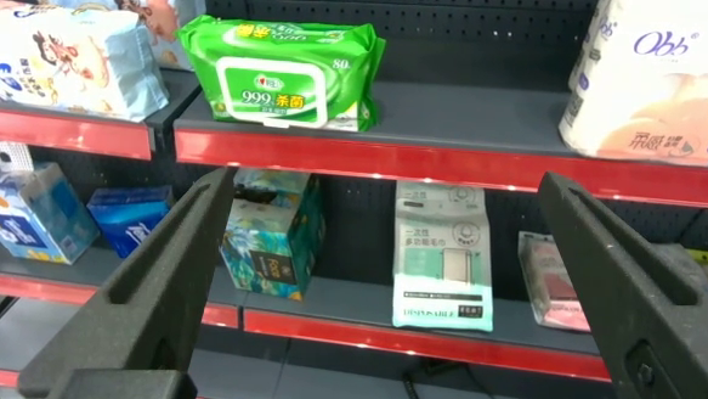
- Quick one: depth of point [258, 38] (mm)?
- approx. 393 mm
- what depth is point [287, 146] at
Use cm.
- approx. 44.5 cm
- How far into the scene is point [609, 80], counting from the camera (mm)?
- approx. 364 mm
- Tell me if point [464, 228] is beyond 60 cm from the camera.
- yes
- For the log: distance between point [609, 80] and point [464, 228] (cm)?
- approx. 38.4 cm
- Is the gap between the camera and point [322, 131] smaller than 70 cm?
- yes
